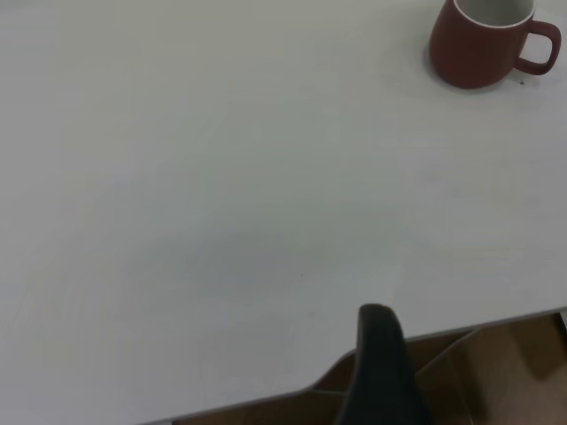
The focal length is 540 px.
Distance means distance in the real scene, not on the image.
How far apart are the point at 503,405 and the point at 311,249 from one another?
38.32 inches

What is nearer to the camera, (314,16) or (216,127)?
(216,127)

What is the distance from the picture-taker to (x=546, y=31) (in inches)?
20.98

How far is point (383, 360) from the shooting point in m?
0.099

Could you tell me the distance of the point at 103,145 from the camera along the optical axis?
538mm

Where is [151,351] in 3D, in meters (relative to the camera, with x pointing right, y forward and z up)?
(-0.114, 0.453, -0.110)

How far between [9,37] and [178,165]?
0.844 feet

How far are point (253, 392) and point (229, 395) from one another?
0.065 ft

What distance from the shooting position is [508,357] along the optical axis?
4.230 feet

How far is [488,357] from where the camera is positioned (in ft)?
4.230

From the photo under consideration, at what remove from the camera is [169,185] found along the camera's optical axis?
0.519 meters

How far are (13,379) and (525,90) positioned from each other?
1.810ft

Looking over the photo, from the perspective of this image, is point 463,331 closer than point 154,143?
Yes

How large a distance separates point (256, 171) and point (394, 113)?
155mm

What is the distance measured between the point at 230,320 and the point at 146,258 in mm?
97

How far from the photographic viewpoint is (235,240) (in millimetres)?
495

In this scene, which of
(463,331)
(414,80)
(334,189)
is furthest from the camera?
(414,80)

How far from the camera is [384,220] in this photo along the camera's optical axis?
503 millimetres

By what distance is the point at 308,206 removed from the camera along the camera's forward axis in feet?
1.672

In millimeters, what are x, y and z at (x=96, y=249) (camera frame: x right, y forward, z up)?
(-174, 491, -27)

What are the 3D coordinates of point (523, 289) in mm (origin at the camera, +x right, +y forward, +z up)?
(202, 475, -61)

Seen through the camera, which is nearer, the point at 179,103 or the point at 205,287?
the point at 205,287

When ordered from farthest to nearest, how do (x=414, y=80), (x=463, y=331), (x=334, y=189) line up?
(x=414, y=80), (x=334, y=189), (x=463, y=331)
